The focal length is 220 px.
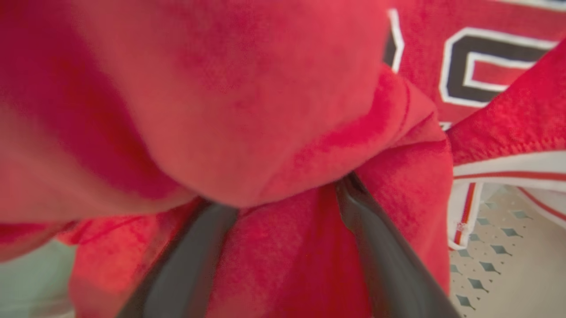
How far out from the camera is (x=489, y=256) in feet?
0.416

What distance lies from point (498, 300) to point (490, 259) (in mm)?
24

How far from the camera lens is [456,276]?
13.4cm

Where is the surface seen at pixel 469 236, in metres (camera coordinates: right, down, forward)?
(0.127, 0.058, 0.141)

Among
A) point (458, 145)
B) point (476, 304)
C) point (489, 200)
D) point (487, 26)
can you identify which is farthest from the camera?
point (489, 200)

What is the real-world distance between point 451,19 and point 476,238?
0.144 m

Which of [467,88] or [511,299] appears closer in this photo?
[467,88]

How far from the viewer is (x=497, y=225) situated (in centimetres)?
13.2

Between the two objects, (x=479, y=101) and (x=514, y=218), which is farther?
(x=514, y=218)

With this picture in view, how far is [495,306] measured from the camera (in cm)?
11.1

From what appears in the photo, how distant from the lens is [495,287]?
0.115 metres

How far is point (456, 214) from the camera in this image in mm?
134

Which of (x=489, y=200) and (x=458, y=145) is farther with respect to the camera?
(x=489, y=200)

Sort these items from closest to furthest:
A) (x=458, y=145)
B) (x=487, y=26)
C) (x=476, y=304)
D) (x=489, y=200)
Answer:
(x=487, y=26) → (x=458, y=145) → (x=476, y=304) → (x=489, y=200)

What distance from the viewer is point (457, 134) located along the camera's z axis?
0.092 m

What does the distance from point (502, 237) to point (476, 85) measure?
113 millimetres

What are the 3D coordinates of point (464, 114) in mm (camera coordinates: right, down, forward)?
(73, -15, 84)

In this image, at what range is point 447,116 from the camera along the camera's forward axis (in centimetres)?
8.6

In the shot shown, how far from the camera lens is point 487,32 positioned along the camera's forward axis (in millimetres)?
66

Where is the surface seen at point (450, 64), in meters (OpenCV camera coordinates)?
(0.059, -0.031, 0.074)

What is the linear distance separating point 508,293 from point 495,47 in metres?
0.132
